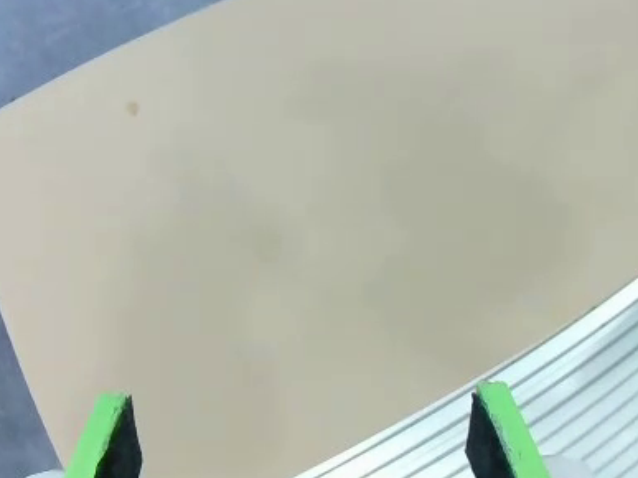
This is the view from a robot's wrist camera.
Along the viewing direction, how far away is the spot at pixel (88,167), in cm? 72.1
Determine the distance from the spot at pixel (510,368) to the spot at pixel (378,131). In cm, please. 37.4
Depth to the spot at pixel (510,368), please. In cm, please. 79.8
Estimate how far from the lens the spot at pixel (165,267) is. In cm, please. 68.8
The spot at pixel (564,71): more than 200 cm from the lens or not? No
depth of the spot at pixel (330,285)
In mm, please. 686
